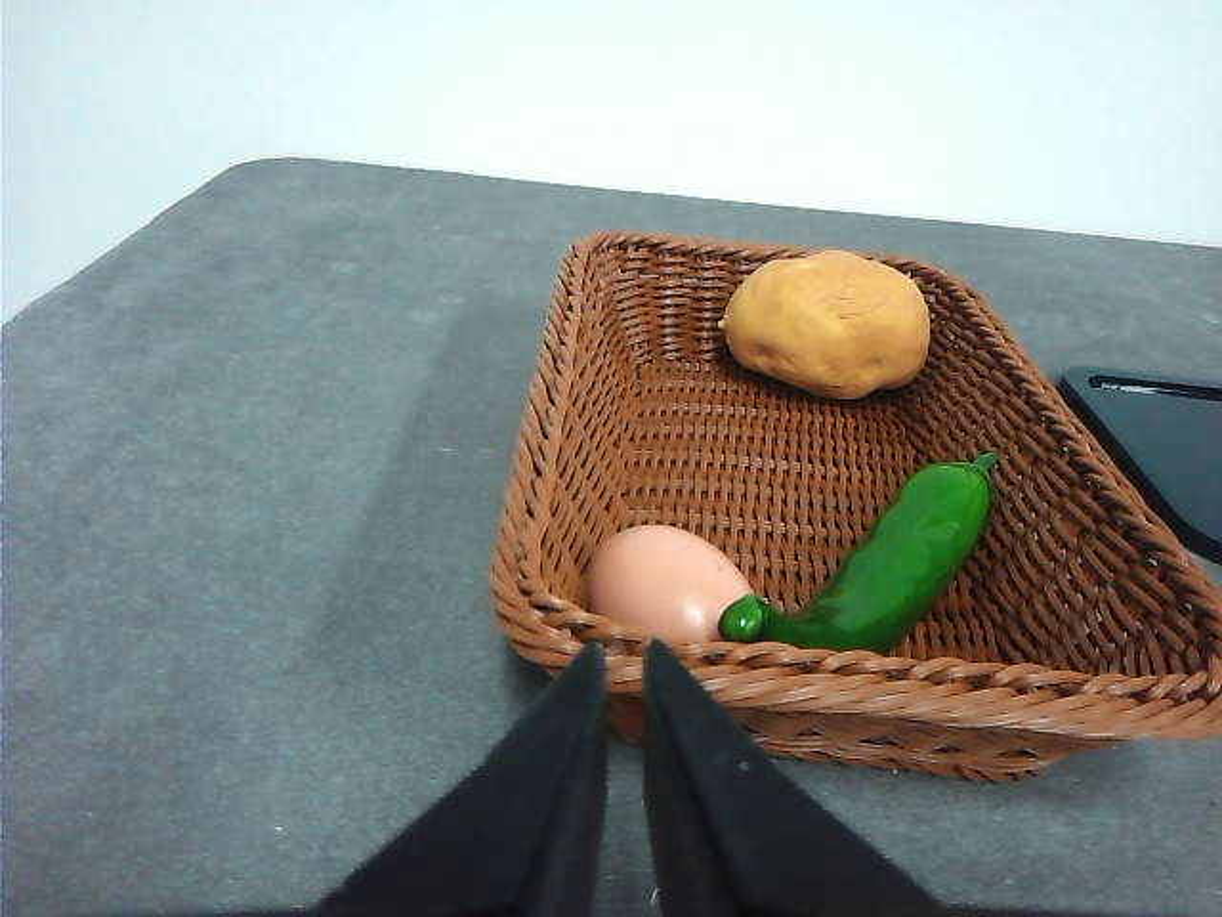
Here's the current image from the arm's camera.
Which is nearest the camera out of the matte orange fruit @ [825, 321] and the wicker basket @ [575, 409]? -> the wicker basket
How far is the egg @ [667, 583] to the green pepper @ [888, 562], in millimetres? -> 81 millimetres
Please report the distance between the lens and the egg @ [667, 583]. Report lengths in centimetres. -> 24.4 centimetres
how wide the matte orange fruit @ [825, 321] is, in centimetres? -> 9.1 centimetres
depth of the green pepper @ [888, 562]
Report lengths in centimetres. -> 27.9 centimetres
